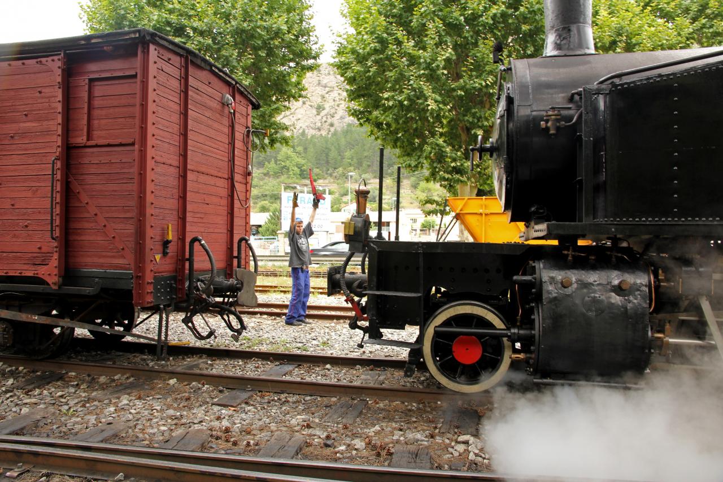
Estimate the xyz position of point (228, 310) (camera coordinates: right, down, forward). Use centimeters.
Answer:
(-157, 82, 560)

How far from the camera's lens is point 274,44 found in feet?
44.9

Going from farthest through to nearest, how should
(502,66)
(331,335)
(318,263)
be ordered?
(318,263), (331,335), (502,66)

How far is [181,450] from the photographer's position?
3428 mm

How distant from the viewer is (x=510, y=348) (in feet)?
12.6

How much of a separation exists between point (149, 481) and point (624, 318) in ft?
10.9

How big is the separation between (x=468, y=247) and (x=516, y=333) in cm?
74

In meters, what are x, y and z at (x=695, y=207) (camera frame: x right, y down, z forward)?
(2.12, -0.21, 3.00)

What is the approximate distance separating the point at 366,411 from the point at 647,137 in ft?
10.1

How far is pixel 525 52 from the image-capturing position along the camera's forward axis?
1275 cm

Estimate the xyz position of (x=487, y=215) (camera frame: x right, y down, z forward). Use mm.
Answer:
(2545, -515, 9578)

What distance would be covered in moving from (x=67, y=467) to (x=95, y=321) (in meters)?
3.20

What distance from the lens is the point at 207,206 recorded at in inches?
233

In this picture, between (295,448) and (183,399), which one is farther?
(183,399)

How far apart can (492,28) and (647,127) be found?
10.9 meters

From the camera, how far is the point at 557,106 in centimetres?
346

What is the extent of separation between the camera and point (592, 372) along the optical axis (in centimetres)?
329

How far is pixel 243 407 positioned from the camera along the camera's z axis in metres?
4.39

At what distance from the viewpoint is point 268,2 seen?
14.2 meters

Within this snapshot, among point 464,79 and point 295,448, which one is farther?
point 464,79

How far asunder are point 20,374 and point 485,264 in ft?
17.1

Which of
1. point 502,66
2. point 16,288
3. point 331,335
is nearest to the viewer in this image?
point 502,66
